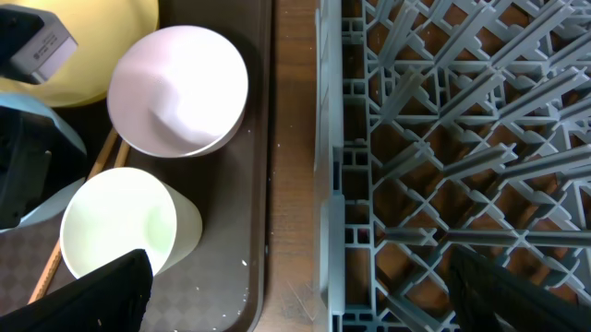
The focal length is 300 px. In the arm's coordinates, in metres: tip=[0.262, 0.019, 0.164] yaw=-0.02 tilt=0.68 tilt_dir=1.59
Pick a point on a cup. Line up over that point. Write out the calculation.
Cup: pixel (121, 230)
Spot straight below the gripper: (300, 254)
Offset right in the image ~ -0.133 m
Offset up in the image ~ 0.017 m
Image right, in the arm's axes = (cos(yaw), sin(yaw)) = (cos(-0.02), sin(-0.02)) = (1.000, -0.020)
Image up, in the arm's axes = (-sin(yaw), cos(yaw)) = (0.020, 1.000)
Move = offset right * image right + offset up * image up = -0.133 * (1.000, -0.020) + 0.017 * (0.020, 1.000) = (-0.133, 0.020) m
Target = tip + move = (0.262, 0.019) + (-0.133, 0.020) = (0.129, 0.039) m
Length of the move = sqrt((-0.133)**2 + 0.020**2) = 0.134 m
Lined up before the move (within 0.02 m)? 0.134 >= 0.02, so no
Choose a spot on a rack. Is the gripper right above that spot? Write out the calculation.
Rack: pixel (443, 138)
Spot straight below the gripper: (300, 254)
Offset right in the image ~ 0.132 m
Offset up in the image ~ 0.103 m
Image right, in the arm's axes = (cos(yaw), sin(yaw)) = (cos(-0.02), sin(-0.02)) = (1.000, -0.020)
Image up, in the arm's axes = (-sin(yaw), cos(yaw)) = (0.020, 1.000)
Move = offset right * image right + offset up * image up = 0.132 * (1.000, -0.020) + 0.103 * (0.020, 1.000) = (0.134, 0.100) m
Target = tip + move = (0.262, 0.019) + (0.134, 0.100) = (0.396, 0.119) m
Length of the move = sqrt(0.134**2 + 0.100**2) = 0.167 m
Lined up (within 0.02 m)? 0.167 >= 0.02, so no
